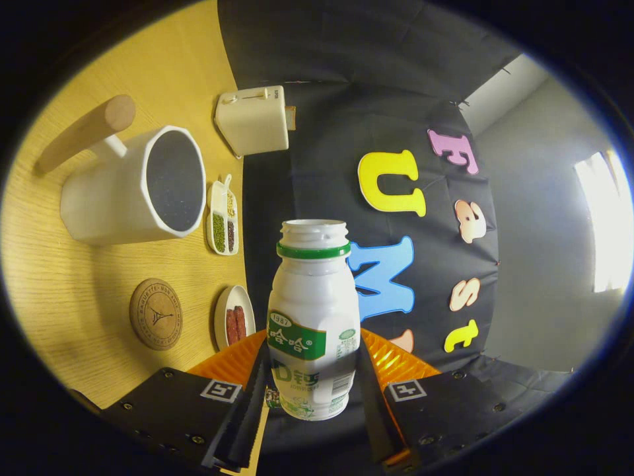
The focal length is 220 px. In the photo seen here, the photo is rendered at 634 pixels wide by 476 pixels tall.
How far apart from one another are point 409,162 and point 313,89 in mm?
678

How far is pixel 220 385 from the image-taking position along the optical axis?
0.061 meters

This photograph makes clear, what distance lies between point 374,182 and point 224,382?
0.881m

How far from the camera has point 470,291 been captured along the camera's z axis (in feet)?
2.719

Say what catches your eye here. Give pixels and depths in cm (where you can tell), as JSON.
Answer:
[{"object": "divided tray", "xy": [222, 223], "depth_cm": 43.1}, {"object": "bottle", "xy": [312, 317], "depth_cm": 9.3}, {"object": "white cup", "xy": [137, 186], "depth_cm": 7.3}, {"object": "white box", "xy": [253, 120], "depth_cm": 42.2}, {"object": "round cork coaster", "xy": [155, 313], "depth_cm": 17.3}, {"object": "table", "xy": [61, 284]}]

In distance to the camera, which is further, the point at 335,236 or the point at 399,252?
the point at 399,252

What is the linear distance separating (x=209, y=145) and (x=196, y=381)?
1.657ft

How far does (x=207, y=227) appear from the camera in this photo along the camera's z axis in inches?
14.81

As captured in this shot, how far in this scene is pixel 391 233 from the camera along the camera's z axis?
81.5 cm

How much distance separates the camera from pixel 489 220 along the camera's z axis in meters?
0.888

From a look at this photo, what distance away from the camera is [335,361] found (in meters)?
0.096

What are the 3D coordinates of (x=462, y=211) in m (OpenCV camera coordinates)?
(0.702, -0.152, 0.871)

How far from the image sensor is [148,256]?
18.6 centimetres

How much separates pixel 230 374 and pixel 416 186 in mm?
974

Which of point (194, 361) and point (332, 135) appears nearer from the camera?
point (194, 361)

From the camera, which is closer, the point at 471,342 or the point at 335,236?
the point at 335,236

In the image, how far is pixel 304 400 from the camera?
0.321ft

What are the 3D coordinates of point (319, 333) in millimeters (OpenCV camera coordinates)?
(1, 51, 92)
